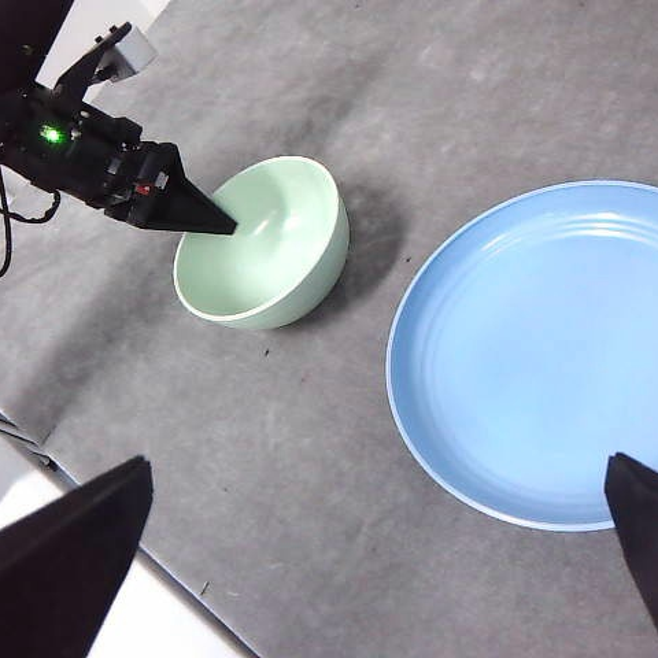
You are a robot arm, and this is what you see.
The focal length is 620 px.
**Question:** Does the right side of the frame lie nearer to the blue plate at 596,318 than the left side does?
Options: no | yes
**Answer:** yes

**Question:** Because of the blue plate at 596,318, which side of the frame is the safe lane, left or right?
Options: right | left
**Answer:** left

